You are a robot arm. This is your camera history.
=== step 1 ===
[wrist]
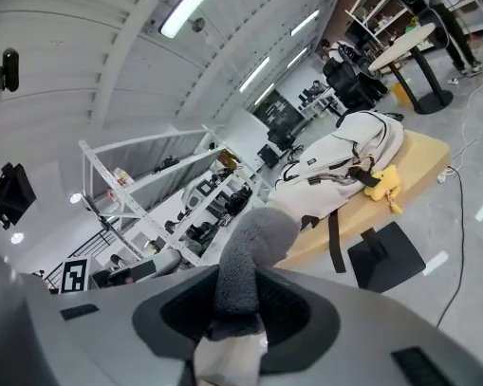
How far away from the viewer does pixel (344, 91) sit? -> 153 cm
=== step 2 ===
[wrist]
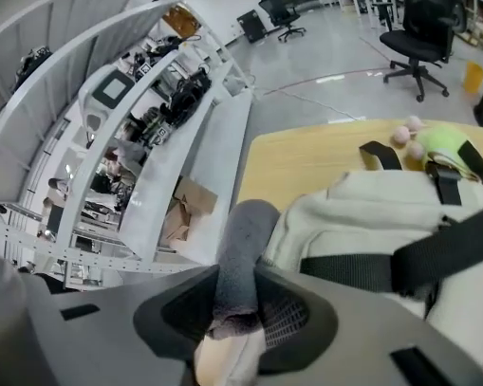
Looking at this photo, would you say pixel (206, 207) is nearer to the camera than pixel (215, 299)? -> No
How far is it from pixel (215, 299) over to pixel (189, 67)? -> 213 cm
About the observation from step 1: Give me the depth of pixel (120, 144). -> 95 cm
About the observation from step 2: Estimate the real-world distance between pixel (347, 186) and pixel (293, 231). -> 6 cm
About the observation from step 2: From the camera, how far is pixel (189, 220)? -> 115 cm
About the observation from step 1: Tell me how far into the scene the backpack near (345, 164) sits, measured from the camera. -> 36 cm
